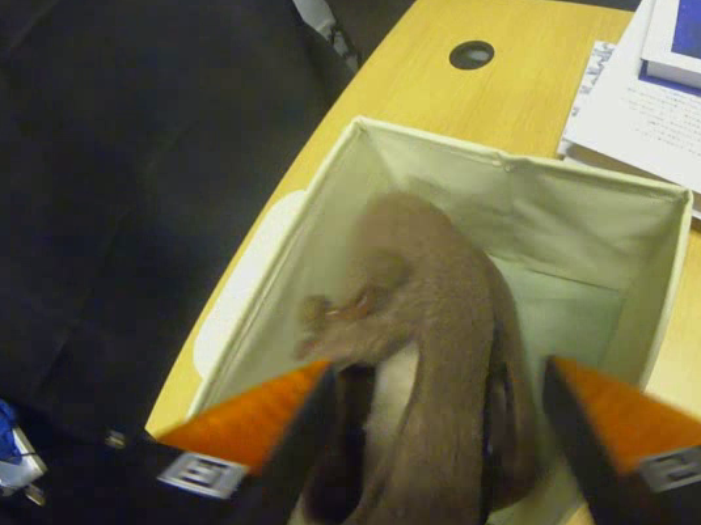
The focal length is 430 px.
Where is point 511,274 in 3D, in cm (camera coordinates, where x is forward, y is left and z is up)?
(32.0, -12.4, -1.3)

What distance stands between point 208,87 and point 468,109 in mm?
463

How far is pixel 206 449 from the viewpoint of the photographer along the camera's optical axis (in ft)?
0.321

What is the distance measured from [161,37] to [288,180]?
36.3cm

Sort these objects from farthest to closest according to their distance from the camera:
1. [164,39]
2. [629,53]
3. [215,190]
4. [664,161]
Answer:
[215,190] > [164,39] > [629,53] > [664,161]

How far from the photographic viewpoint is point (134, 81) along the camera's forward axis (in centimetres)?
56.3

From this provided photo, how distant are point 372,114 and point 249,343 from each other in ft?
1.234

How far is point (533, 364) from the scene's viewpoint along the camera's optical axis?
29.3 centimetres

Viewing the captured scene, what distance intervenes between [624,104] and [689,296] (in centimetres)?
18.7

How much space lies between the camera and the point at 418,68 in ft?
1.611

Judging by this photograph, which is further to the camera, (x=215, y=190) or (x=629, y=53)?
(x=215, y=190)

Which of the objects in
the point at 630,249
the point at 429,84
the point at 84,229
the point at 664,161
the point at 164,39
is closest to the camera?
the point at 630,249

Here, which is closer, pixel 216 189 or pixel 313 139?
pixel 313 139

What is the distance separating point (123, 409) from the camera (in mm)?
836

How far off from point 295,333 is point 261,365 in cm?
3.2

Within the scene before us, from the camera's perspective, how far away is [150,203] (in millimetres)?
699

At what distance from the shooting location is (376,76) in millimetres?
521

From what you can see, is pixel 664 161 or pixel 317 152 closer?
pixel 664 161

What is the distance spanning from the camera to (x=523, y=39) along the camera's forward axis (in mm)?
431

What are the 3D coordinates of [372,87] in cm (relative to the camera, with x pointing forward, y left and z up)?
(51.5, -2.1, 25.9)

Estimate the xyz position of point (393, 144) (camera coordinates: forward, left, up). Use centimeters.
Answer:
(22.4, -2.2, 7.3)

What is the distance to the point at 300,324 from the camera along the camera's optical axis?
0.851 feet

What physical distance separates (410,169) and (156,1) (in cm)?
58.0
